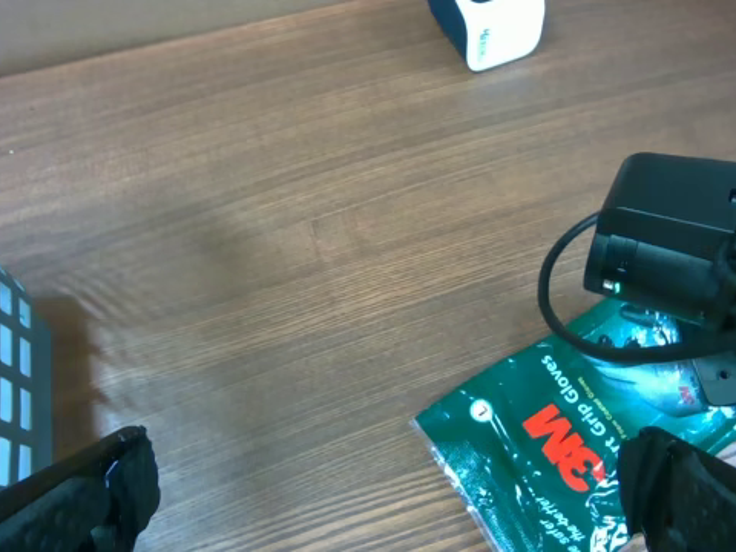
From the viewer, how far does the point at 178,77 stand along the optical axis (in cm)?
52.9

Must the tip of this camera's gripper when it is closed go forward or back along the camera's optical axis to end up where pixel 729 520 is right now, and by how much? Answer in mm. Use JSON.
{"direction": "back", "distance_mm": 29}

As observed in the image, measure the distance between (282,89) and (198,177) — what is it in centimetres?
12.9

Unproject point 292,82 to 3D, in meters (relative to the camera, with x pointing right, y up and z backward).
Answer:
(-0.078, 0.200, -0.519)

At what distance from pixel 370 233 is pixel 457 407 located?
16.6cm

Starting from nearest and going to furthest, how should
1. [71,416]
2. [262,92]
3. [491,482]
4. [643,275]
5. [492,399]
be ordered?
[643,275]
[491,482]
[492,399]
[71,416]
[262,92]

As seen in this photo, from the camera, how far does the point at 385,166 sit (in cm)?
46.3

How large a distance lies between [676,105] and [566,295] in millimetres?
256

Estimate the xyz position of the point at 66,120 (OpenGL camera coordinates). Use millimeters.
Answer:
(-299, 155, -508)

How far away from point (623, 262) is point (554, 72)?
1.223 ft

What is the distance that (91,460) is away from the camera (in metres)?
0.080

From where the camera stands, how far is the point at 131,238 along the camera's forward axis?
0.441 meters

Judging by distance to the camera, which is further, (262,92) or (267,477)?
(262,92)

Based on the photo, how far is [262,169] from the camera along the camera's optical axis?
0.468 m

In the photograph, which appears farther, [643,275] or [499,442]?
[499,442]

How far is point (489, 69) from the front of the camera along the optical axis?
51.5 cm

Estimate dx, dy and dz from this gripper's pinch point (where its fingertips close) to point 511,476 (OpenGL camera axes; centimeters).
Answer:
(9.1, -9.9, -22.9)

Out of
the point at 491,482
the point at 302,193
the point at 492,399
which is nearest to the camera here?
the point at 491,482

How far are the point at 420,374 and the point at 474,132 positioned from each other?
24.5 centimetres

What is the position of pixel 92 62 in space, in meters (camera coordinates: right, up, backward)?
(-0.294, 0.229, -0.545)

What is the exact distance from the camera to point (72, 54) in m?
0.548

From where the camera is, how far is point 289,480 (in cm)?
34.5

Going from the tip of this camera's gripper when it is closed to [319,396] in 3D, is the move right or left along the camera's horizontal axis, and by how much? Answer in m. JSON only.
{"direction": "left", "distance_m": 0.039}

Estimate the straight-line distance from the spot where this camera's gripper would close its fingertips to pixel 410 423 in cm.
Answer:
27.3

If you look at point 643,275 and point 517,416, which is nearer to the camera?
point 643,275

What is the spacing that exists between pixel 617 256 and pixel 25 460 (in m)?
0.351

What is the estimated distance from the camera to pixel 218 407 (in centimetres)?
37.0
